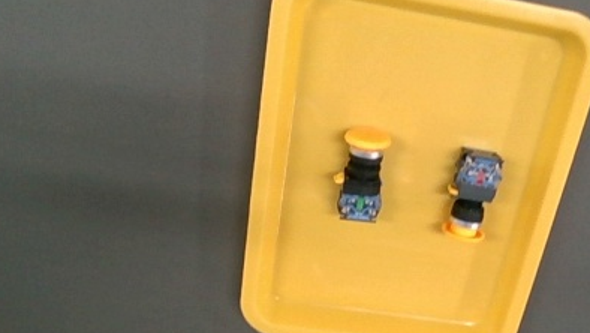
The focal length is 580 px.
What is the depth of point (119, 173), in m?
0.514
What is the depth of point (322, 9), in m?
0.463
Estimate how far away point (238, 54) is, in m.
0.479
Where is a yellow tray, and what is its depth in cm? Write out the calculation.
Position in the image: (448, 69)
Endpoints: (257, 142), (559, 198)
Size in pixels = sqrt((559 - 257)^2 + (198 - 142)^2) = 307 px
Real size ≈ 26.5 cm
Distance = focal length * real size / size in pixels = 580 * 26.5 / 307 = 50.1 cm
